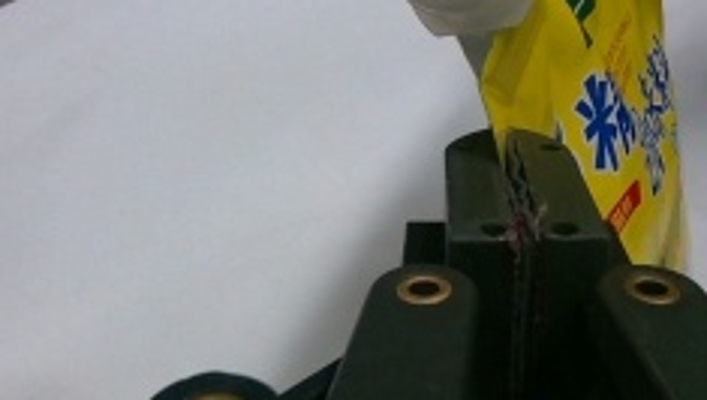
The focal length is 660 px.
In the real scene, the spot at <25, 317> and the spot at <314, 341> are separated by 0.115 m, point to point.
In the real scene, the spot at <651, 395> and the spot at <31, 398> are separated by 0.240 m, point to point.
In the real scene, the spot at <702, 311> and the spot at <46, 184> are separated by 0.327 m, point to point.
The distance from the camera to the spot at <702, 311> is 0.067 m.
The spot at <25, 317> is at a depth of 0.275 m.
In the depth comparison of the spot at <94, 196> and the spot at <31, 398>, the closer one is the spot at <31, 398>.
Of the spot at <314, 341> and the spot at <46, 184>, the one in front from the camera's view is the spot at <314, 341>.
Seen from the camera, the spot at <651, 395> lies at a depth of 0.058 m.
